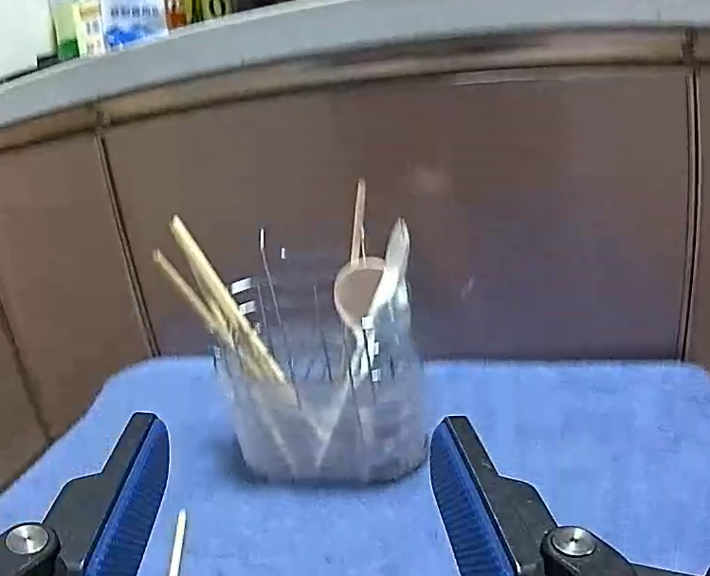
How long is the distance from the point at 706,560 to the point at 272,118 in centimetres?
47.9

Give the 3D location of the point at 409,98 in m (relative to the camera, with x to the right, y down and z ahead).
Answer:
(0.047, -0.156, 0.464)

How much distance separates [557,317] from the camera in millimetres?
511

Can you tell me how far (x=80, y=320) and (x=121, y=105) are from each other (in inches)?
11.04

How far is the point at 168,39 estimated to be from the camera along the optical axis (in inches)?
18.97

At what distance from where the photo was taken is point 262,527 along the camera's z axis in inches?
14.75

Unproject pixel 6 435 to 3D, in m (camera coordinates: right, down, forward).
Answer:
(-0.568, 0.249, 0.818)

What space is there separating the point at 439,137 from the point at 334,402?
235mm

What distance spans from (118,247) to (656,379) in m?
0.555

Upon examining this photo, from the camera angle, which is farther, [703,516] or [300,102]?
[300,102]

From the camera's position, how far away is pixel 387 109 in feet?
1.549

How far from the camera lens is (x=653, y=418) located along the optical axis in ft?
1.355

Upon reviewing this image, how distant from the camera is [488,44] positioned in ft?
1.408

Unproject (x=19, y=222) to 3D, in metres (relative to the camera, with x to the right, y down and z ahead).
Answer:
(-0.407, -0.080, 0.626)

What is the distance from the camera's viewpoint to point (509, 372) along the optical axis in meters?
0.510

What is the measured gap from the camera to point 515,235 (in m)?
0.491

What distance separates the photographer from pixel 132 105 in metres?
0.527

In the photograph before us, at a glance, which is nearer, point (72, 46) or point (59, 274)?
point (59, 274)

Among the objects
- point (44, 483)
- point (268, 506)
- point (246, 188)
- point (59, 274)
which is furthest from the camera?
point (59, 274)

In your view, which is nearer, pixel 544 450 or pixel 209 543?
pixel 209 543

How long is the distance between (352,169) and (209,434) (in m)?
0.263

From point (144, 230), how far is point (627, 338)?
0.492 metres

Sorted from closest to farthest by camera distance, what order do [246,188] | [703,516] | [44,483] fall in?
[703,516] → [44,483] → [246,188]
